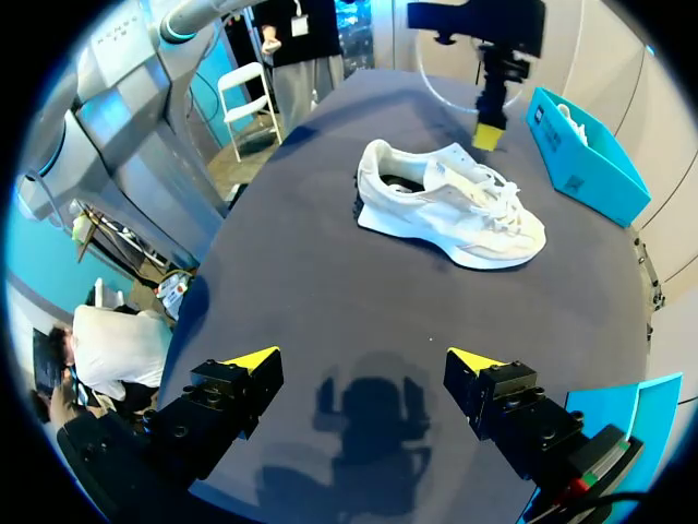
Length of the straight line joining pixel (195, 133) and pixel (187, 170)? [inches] 72.4 inches
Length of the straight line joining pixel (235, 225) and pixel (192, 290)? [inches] 5.7 inches
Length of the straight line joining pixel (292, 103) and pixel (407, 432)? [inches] 57.8 inches
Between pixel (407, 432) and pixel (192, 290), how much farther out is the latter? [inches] 4.0 inches
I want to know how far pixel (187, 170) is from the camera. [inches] 18.6 inches
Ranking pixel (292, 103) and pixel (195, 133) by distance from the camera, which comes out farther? Pixel (195, 133)
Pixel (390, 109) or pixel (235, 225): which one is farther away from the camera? Pixel (390, 109)
